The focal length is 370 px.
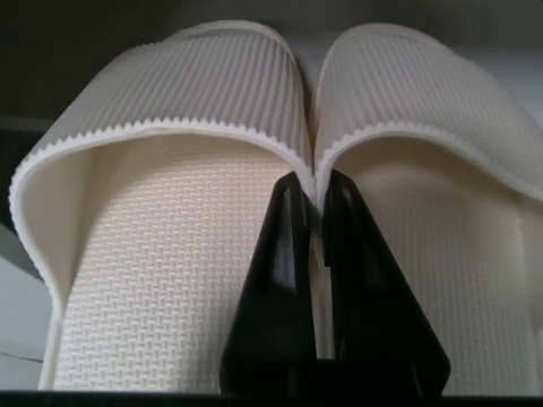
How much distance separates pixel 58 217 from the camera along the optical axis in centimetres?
20.8

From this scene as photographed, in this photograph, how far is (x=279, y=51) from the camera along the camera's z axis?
22.6 centimetres

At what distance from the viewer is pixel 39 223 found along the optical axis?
188 mm

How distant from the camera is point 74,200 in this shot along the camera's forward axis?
20.7cm
